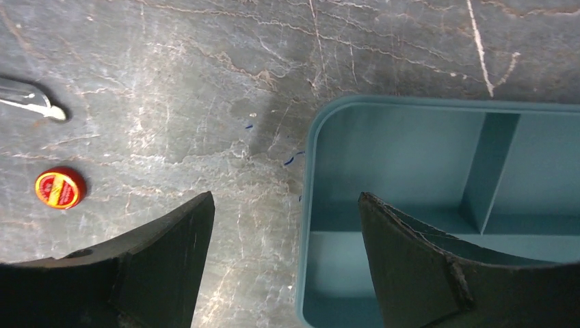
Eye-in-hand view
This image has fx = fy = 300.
Which side of the fingers is the teal tray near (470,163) on, and how far over, in centimetres? Answer: Right by 11.5cm
The small red-gold tin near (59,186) closer than 20cm to the fingertips? Answer: Yes
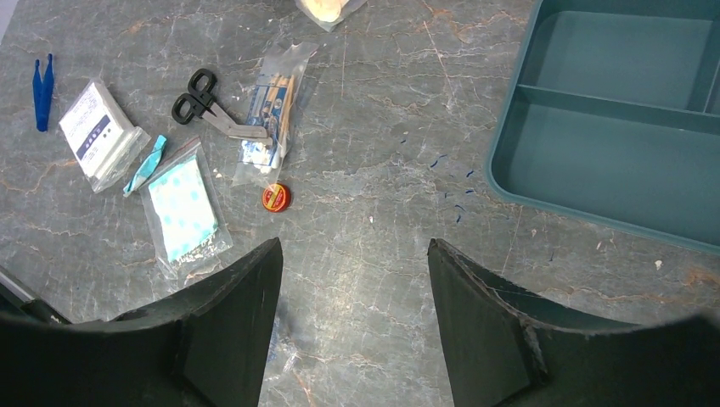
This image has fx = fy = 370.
Which side of the fingers is the teal compartment tray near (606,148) on, and how far over, in centimetres? Answer: Right by 16.8cm
The scissors closer than 50cm to the fingertips? Answer: Yes
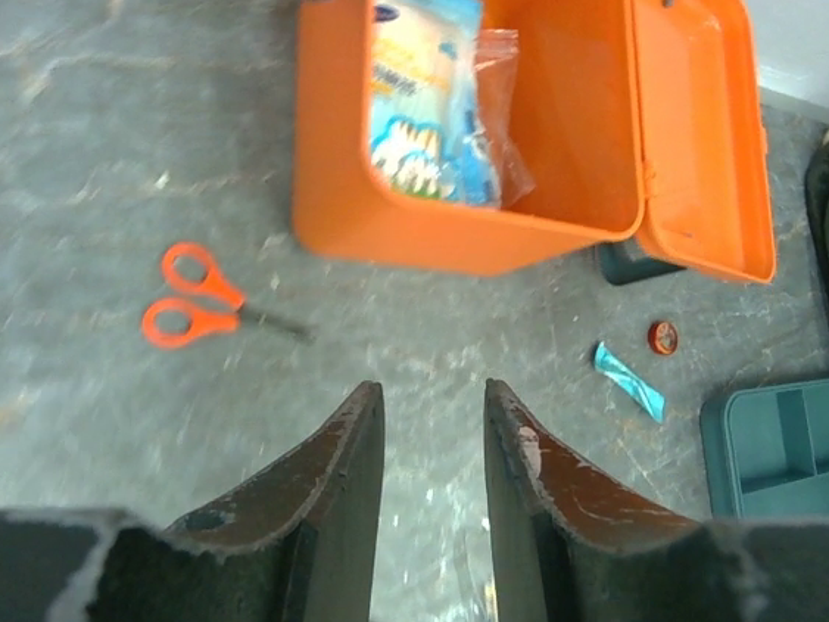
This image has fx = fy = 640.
Which side of the fingers is the scissors on, and how far over, in centimetres? Answer: Left by 12.1cm
